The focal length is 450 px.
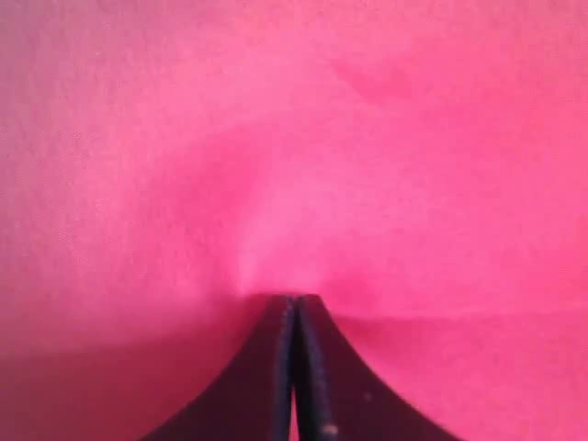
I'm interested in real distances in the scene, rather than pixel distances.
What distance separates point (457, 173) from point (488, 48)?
0.030 m

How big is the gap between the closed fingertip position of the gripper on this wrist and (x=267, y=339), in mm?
30

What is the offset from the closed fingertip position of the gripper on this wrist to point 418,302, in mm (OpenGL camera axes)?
(29, 9, 10)

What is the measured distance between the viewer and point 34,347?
0.114 meters

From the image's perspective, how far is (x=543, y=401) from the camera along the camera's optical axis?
0.344ft

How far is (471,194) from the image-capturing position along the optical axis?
0.360 feet

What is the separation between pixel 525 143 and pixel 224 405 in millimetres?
88

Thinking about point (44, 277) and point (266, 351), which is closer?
point (266, 351)

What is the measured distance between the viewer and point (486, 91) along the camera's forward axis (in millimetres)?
109

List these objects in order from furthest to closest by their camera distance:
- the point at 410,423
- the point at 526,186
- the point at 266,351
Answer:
the point at 526,186 > the point at 266,351 > the point at 410,423

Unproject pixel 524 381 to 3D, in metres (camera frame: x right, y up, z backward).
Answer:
(0.054, -0.042, -0.106)

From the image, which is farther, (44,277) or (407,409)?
(44,277)

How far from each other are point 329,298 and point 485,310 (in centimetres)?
3.7

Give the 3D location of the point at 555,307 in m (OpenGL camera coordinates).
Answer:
(0.060, -0.024, -0.104)

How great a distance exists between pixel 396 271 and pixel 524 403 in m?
0.041

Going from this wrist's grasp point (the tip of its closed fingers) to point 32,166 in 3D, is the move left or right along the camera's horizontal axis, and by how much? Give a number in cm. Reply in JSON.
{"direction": "left", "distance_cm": 6.4}

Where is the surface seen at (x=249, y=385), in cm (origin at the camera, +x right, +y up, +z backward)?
(-0.7, -3.0, -7.5)

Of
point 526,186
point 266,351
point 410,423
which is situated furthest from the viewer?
point 526,186

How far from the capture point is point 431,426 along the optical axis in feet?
0.209

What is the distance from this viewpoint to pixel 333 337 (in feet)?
0.304

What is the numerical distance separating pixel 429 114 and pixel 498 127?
0.016m

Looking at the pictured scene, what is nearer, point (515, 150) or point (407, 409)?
point (407, 409)

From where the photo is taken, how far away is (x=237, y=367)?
0.268 feet

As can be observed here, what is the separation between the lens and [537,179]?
106mm

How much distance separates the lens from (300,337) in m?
0.097
